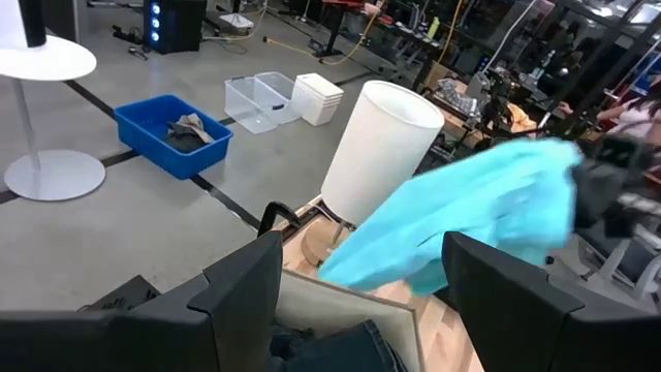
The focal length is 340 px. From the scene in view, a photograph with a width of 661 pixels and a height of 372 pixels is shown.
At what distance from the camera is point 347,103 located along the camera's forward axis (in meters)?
3.56

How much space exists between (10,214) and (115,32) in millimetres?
2156

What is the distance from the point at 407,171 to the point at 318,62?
151.00 inches

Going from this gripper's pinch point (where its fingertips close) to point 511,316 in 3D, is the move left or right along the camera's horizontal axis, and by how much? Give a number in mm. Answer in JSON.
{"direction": "right", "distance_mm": 28}

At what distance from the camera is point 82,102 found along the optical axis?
6.990ft

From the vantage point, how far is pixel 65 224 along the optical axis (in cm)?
147.5

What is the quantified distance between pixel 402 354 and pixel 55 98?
2558 millimetres

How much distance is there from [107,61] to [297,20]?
10.284 feet

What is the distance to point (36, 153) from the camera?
158.4cm

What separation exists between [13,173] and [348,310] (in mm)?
1878

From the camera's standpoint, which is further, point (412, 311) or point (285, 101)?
point (285, 101)

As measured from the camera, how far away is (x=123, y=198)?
169.3 centimetres

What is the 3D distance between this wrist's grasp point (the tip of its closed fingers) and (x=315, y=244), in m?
0.69

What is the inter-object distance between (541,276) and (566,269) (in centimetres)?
303.2

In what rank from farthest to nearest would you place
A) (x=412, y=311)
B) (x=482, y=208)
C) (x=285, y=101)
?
(x=285, y=101)
(x=412, y=311)
(x=482, y=208)

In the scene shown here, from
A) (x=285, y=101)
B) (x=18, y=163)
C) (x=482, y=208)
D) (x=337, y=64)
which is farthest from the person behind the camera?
(x=337, y=64)

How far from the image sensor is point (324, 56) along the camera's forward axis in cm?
426.9

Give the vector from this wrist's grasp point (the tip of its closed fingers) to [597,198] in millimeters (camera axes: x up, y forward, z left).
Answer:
(6, 303, -319)

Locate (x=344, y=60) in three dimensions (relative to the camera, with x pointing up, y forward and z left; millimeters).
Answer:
(1731, 4502, -143)

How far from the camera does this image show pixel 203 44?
133.26 inches

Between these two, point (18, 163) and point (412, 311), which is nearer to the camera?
point (412, 311)

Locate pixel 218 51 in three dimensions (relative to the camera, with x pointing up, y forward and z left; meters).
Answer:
(1.407, 3.399, 1.181)

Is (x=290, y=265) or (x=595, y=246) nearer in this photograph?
(x=290, y=265)

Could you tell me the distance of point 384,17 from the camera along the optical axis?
3.88m

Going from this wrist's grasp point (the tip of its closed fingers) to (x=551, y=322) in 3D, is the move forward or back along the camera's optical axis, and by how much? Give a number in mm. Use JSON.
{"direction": "back", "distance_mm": 50}

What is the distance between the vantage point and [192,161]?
190.4cm

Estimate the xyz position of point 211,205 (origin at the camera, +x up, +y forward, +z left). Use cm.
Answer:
(-9.1, 186.9, 68.7)
